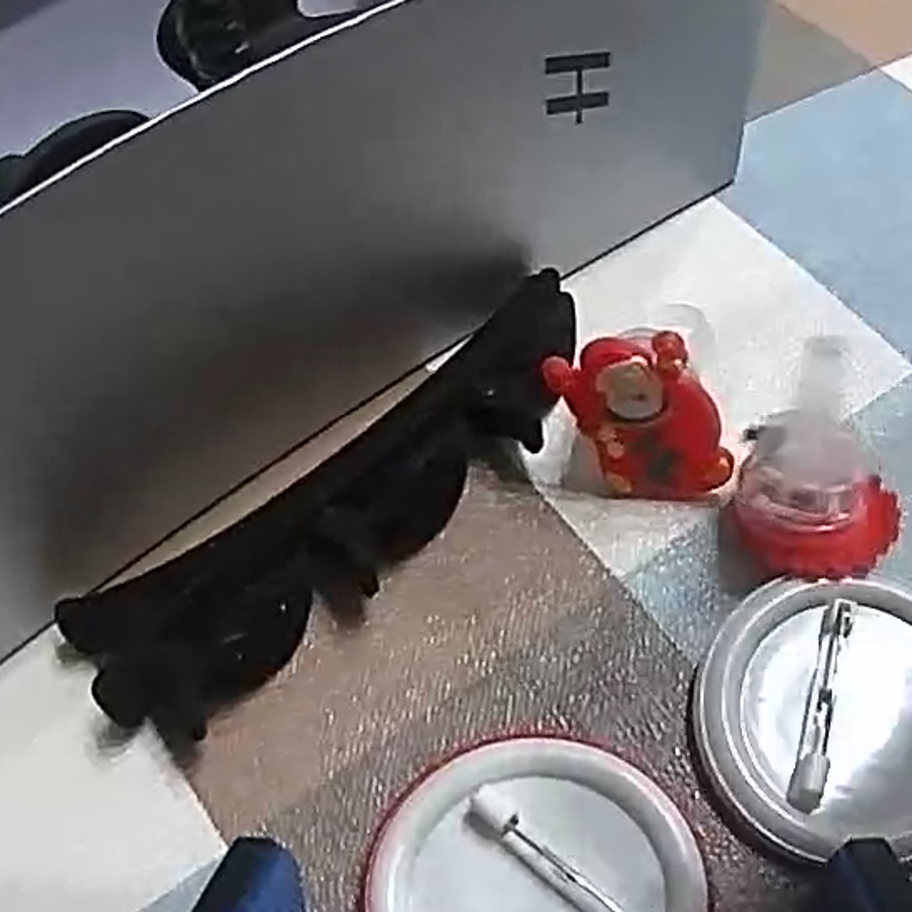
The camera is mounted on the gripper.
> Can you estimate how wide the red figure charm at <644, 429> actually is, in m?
Approximately 0.020 metres.
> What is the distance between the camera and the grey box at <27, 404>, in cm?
Depth: 10.7 centimetres.
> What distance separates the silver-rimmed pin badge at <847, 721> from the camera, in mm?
I'd say 130 millimetres.
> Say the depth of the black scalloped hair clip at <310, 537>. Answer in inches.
Estimated at 5.2 inches.
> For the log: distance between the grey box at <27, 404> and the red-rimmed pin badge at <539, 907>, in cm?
My estimate is 8.5 centimetres.
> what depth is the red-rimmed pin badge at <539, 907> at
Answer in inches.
I'd say 4.7 inches.
